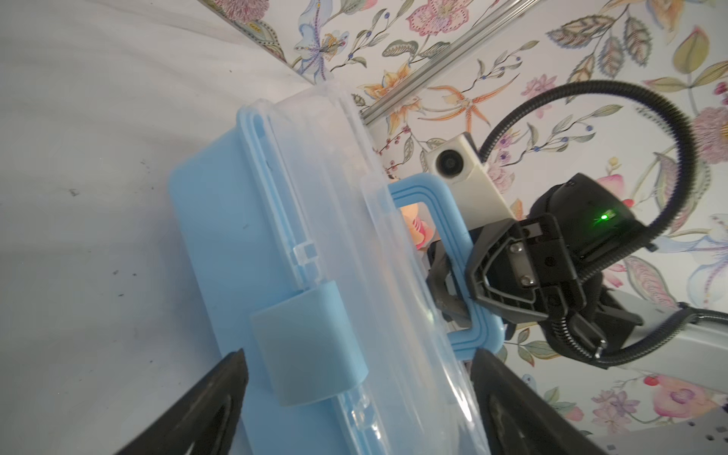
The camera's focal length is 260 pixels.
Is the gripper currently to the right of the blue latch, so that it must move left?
Yes
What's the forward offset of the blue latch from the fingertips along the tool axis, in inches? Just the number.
0.7
